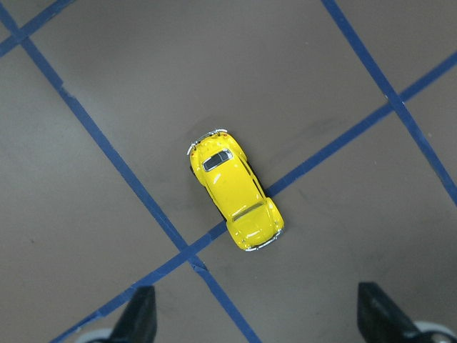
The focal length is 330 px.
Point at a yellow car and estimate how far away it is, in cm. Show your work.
Location: (219, 164)
Edges: (202, 136), (268, 244)
Apparent size = √((268 − 202)² + (244 − 136)²) = 127 px
Real size ≈ 11.5 cm
Depth = focal length × real size / apparent size = 330 × 11.5 / 127 = 29.9 cm
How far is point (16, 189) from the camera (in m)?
0.304
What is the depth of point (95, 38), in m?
0.293
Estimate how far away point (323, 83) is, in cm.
30.2
